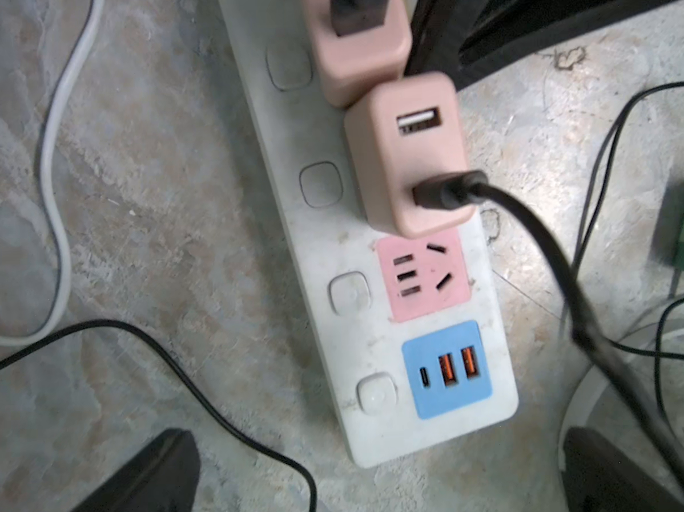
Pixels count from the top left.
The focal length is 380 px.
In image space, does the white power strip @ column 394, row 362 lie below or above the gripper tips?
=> above
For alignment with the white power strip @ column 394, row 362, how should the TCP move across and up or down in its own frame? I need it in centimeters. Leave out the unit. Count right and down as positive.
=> [0.6, 2.9]
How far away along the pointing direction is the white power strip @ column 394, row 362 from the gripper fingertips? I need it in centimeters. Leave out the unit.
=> 5.5
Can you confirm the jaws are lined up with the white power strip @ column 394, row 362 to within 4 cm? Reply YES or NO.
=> YES
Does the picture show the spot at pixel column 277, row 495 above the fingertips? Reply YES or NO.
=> NO
